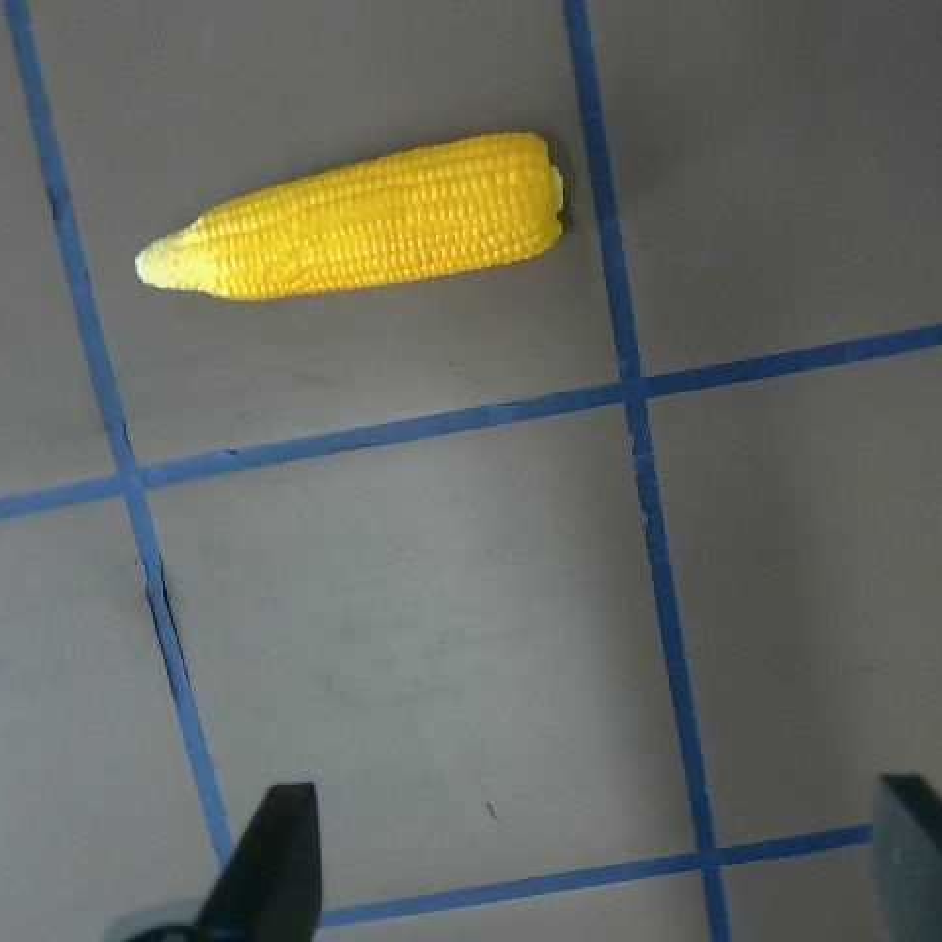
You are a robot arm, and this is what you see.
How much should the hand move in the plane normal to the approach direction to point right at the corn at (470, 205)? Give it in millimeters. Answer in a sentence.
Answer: The in-plane displacement from the gripper axis to the corn at (470, 205) amounts to 31 mm to the left and 142 mm up.
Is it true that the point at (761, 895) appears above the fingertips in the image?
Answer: No.
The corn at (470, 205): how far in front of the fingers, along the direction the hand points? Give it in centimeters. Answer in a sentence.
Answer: Counting only the direction the gripper points, the corn at (470, 205) is ahead of the jaw tips by 21.2 cm.
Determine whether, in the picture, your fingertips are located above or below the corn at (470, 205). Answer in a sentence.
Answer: The fingertips appear below the corn at (470, 205) in the picture.
